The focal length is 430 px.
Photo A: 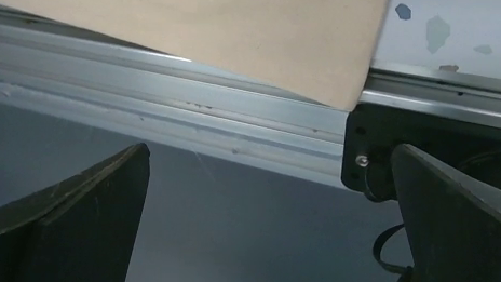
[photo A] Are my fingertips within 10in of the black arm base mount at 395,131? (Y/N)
Y
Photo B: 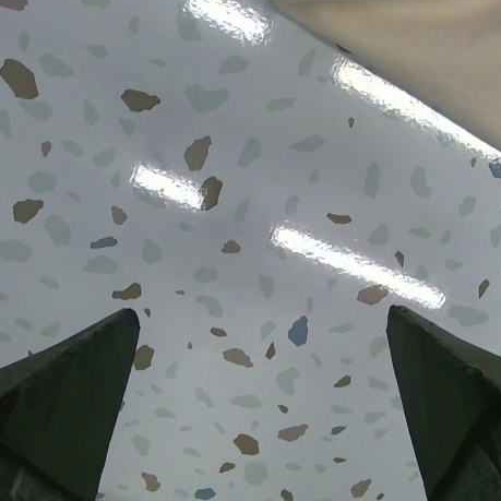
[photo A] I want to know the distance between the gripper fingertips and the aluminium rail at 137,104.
I'd put it at 8.9in.
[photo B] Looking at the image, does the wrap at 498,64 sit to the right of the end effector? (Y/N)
Y
